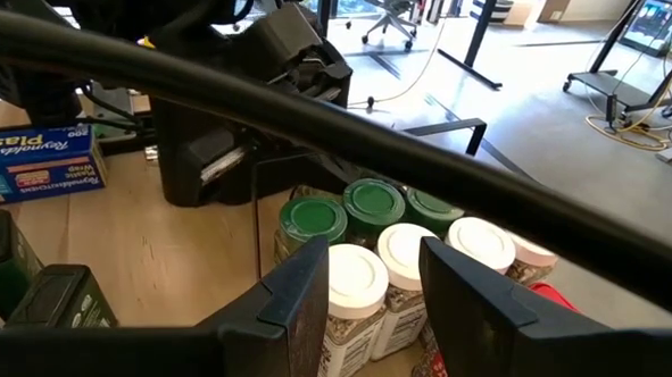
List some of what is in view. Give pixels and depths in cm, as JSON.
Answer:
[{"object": "white-lidded jar", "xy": [354, 287], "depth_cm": 20.3}]

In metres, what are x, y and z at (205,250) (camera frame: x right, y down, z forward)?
(-0.141, 0.067, 0.399)

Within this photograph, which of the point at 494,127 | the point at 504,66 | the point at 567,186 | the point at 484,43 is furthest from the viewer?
the point at 484,43

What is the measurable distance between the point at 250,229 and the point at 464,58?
3299 mm

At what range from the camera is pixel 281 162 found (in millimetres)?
280

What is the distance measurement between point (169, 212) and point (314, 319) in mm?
403

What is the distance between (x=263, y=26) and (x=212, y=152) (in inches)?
3.56

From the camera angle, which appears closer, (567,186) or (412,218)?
(412,218)

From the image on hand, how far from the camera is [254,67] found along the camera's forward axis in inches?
10.31

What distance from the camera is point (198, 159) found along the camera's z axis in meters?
0.228

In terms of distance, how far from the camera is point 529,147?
222.0 centimetres

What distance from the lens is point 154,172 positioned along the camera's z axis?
19.06 inches

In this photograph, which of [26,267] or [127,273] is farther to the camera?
[127,273]

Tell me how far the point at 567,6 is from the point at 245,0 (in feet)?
17.055

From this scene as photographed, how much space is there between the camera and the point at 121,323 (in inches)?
12.94

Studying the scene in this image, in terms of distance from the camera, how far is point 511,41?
12.274 ft

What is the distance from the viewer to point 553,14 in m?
4.227

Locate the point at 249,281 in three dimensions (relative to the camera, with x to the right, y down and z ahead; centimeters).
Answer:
(-8.8, 9.5, 37.7)
